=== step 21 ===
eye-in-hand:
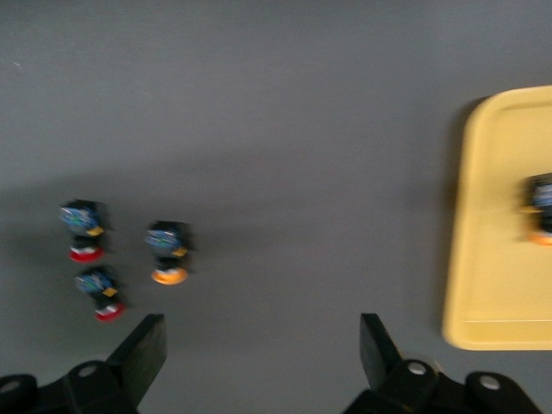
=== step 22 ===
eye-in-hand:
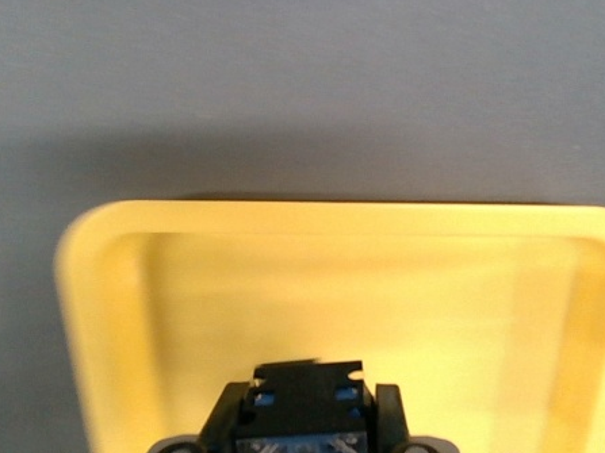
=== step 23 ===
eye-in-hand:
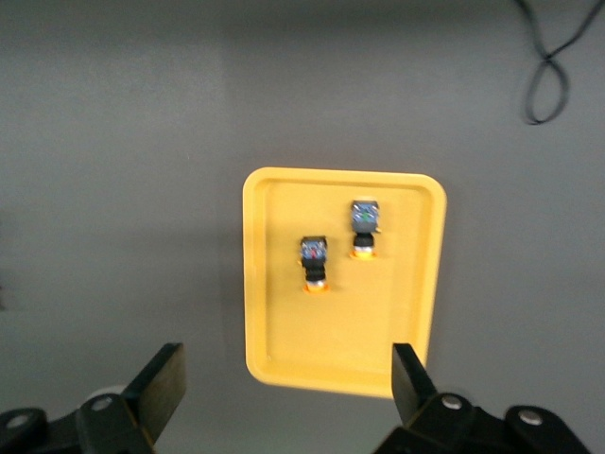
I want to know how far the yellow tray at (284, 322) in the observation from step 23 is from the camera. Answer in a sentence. It's roughly 0.570 meters from the lens.
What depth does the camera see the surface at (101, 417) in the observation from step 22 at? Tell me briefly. Around 0.263 meters.
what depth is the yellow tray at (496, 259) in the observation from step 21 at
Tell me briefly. Somewhere near 0.413 meters.
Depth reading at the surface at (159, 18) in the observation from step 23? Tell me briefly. 0.486 meters from the camera.
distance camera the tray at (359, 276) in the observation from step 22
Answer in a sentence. Its depth is about 0.265 meters.
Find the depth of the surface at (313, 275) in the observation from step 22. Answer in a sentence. It's roughly 0.266 meters from the lens.
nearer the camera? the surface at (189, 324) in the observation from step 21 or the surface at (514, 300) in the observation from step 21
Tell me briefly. the surface at (514, 300) in the observation from step 21
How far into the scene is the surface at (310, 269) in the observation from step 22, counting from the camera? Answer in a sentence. It's roughly 0.265 meters from the lens.
